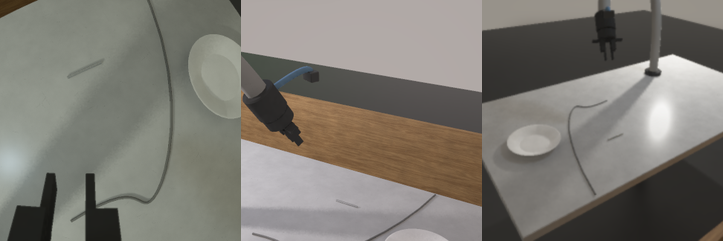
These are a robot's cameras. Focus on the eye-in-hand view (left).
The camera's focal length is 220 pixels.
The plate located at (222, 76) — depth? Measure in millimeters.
Close to 418 millimetres.
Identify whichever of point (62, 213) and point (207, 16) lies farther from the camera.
Point (207, 16) is further.
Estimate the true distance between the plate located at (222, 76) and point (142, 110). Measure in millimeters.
My estimate is 194 millimetres.
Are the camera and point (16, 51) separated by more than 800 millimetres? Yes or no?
no
